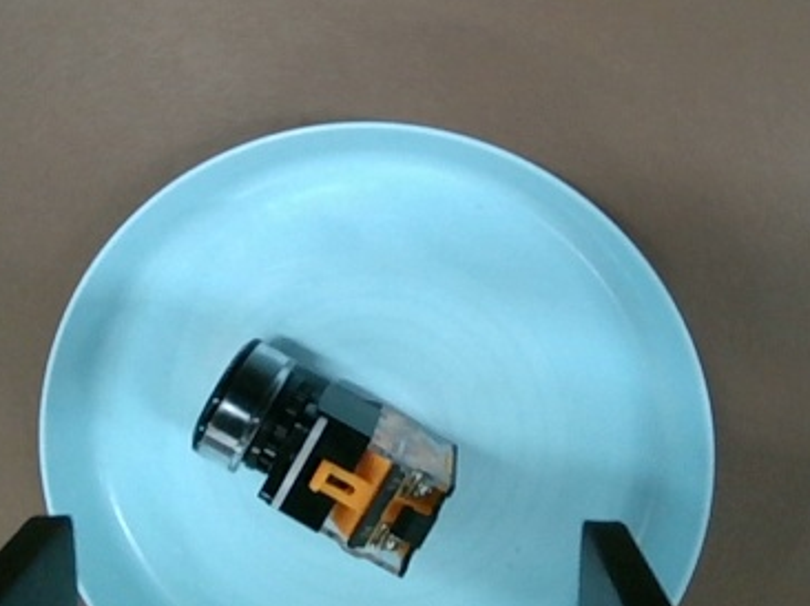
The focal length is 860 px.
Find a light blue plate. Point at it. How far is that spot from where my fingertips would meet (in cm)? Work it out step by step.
Where the fingertips would meet: at (327, 565), depth ≈ 16.4 cm
Light blue plate: at (441, 275), depth ≈ 24.2 cm
Ahead = object depth - fingertip depth = 24.2 - 16.4 = 7.8 cm
Right of the fingertips ≈ 2.7 cm
Down from the fingertips ≈ -5.3 cm
Straight-line distance = √(ahead² + right² + down²) = √(7.8² + 2.7² + (-5.3)²) = 9.8 cm
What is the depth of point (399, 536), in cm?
22.0
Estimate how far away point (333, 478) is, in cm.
22.2
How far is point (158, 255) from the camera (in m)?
0.243
